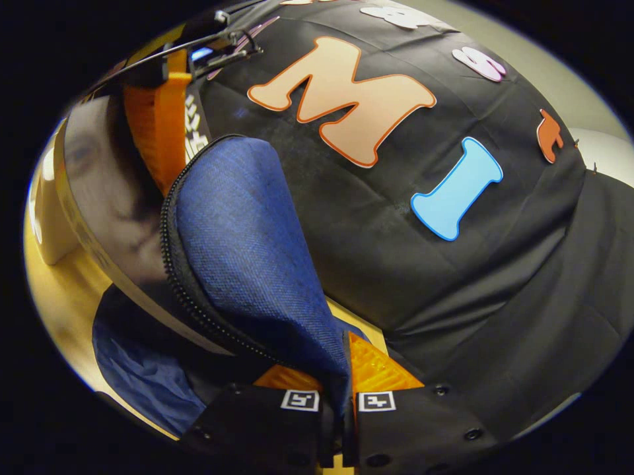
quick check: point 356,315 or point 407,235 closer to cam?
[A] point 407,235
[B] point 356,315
A
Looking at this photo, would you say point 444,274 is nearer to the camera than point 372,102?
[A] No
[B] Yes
A
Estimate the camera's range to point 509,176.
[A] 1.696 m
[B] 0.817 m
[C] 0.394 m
C
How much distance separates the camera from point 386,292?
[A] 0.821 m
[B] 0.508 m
B
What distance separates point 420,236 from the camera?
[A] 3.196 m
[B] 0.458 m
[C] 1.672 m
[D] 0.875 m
B
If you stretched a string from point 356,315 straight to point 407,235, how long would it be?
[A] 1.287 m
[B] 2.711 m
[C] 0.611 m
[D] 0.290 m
D
